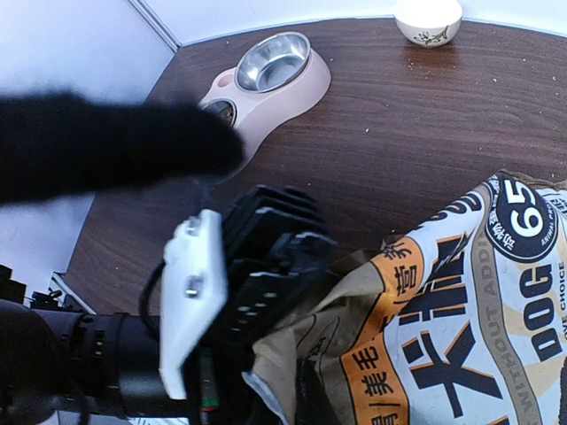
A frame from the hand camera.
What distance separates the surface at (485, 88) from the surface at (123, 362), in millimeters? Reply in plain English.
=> The surface at (485, 88) and the surface at (123, 362) are 505 mm apart.
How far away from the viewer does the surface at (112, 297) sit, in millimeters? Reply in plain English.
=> From the lens, the surface at (112, 297) is about 475 mm away.
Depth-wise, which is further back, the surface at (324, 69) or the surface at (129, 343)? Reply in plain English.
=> Measured from the camera, the farther of the surface at (324, 69) and the surface at (129, 343) is the surface at (324, 69).
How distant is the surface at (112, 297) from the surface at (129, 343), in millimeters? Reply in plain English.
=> The surface at (112, 297) lies at a distance from the surface at (129, 343) of about 448 mm.
